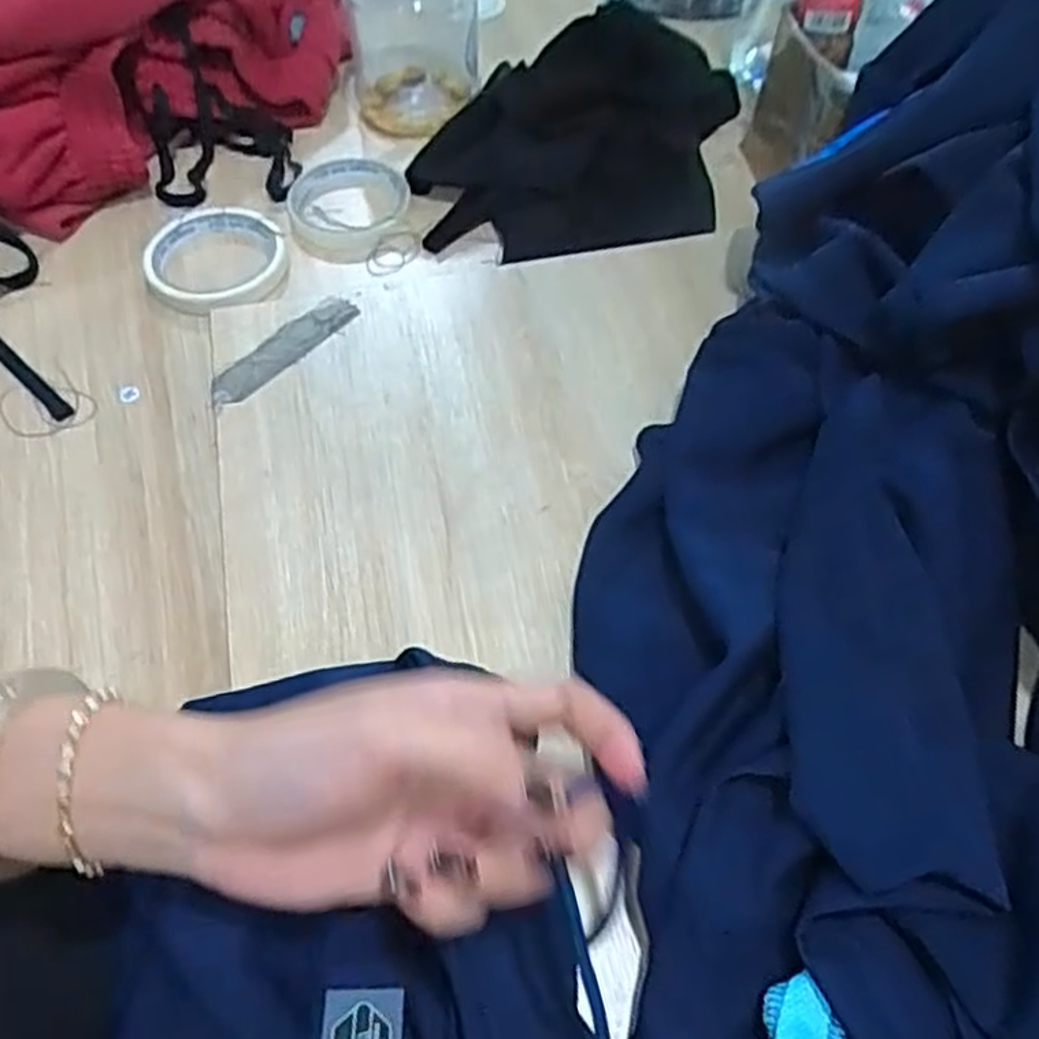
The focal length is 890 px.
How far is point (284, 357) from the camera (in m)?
0.512
